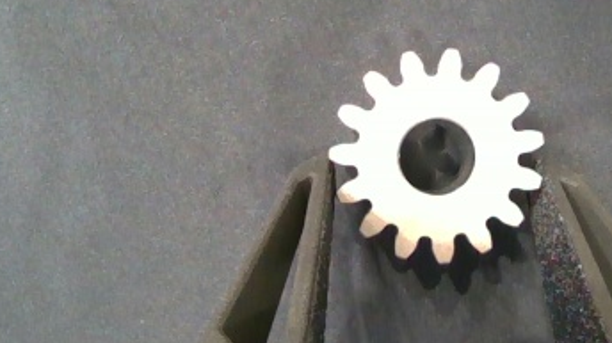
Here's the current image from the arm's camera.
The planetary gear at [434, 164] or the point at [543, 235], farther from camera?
the planetary gear at [434, 164]
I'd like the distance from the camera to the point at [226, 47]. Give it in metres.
0.14 metres
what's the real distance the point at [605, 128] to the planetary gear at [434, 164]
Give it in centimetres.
4 centimetres
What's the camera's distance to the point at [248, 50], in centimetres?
14 centimetres
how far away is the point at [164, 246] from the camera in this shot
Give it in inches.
6 inches
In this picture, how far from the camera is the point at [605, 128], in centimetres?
13 centimetres
